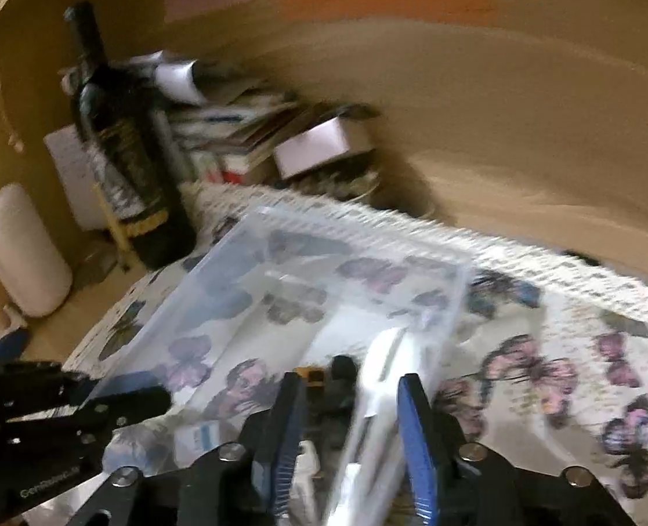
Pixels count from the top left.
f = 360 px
**Question:** From the viewpoint of this shot, is the spot at column 203, row 354 under 4.1 inches away?
(1) No
(2) Yes
**Answer:** 1

**Question:** How far into the scene is the spot at column 263, row 203, counting from the camera?
(1) 13.3 inches
(2) 6.4 inches
**Answer:** 1

**Question:** How far back from the lens is the spot at column 394, row 286?
(1) 19.2 inches
(2) 33.3 inches
(3) 11.1 inches
**Answer:** 3

**Question:** Does the spot at column 579, row 96 appear closer to the camera than the spot at column 529, row 242 in this picture?
(1) No
(2) Yes
**Answer:** 2

**Question:** If I'm looking through this camera, how far away is the spot at column 601, row 210?
(1) 17.2 inches
(2) 10.8 inches
(3) 4.3 inches
(4) 6.8 inches
**Answer:** 2

**Question:** Give me the depth of the spot at column 503, row 79.
(1) 10.3 inches
(2) 6.0 inches
(3) 17.5 inches
(4) 29.8 inches
**Answer:** 1

